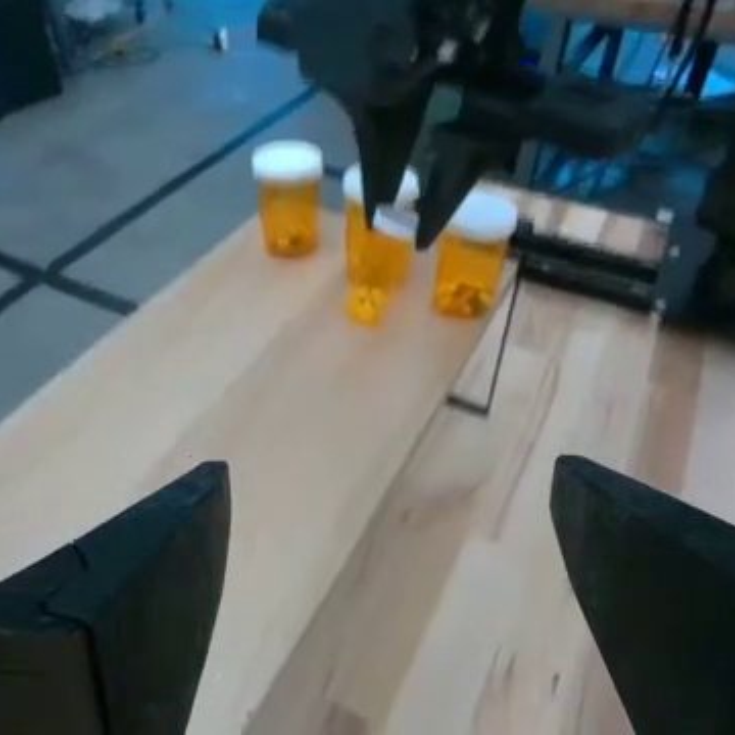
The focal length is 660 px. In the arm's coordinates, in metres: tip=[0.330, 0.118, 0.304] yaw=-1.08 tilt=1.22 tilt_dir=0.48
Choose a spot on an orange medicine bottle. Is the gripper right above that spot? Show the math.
Orange medicine bottle: pixel (380, 258)
Where the gripper would land: below the image
Gap right in the image ~ 0.024 m
Gap up in the image ~ 0.300 m
Image right, in the arm's axes = (cos(yaw), sin(yaw)) = (cos(-1.08), sin(-1.08)) = (0.471, -0.882)
Image up, in the arm's axes = (-sin(yaw), cos(yaw)) = (0.882, 0.471)
Move = gap right * image right + gap up * image up = 0.024 * (0.471, -0.882) + 0.300 * (0.882, 0.471) = (0.276, 0.120) m
New position = tip + move = (0.330, 0.118) + (0.276, 0.120) = (0.606, 0.238) m
Distance to move = sqrt(0.276**2 + 0.120**2) = 0.301 m
Lined up (within 0.02 m)? 0.301 >= 0.02, so no
